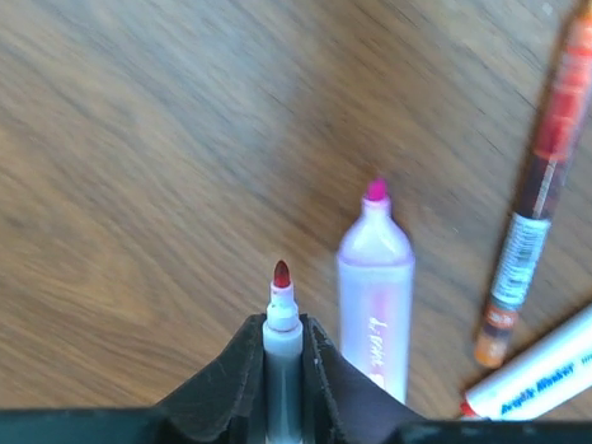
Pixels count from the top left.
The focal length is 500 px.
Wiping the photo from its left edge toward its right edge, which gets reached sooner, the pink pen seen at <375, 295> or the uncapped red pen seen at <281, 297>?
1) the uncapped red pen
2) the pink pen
1)
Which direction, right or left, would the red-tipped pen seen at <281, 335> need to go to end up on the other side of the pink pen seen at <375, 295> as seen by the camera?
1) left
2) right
2)
